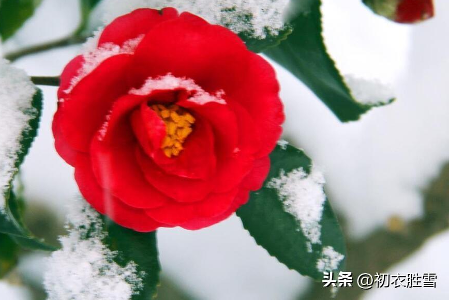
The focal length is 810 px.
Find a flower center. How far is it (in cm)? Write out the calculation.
Position in the image: (174, 127)
Endpoints: (172, 104), (176, 156)
Size in the image = √((176 - 172)² + (156 - 104)²) = 52 px
Actual size ≈ 1.8 cm
Depth = focal length × actual size / size in the image = 810 × 1.8 / 52 = 28.0 cm
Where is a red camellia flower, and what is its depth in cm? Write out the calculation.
Position in the image: (167, 122)
Endpoints: (54, 117), (281, 123)
Size in the image = √((281 - 54)² + (123 - 117)²) = 227 px
Actual size ≈ 7.8 cm
Depth = focal length × actual size / size in the image = 810 × 7.8 / 227 = 27.8 cm
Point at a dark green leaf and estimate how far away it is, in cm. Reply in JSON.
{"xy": [315, 59], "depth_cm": 34.9}
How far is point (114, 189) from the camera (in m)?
0.278
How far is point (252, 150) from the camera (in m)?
0.276
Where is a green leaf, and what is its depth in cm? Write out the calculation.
Position in the image: (12, 202)
Endpoints: (12, 238), (38, 88)
Size in the image = √((38 - 12)² + (238 - 88)²) = 152 px
Actual size ≈ 5.9 cm
Depth = focal length × actual size / size in the image = 810 × 5.9 / 152 = 31.4 cm
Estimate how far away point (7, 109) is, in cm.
31.8
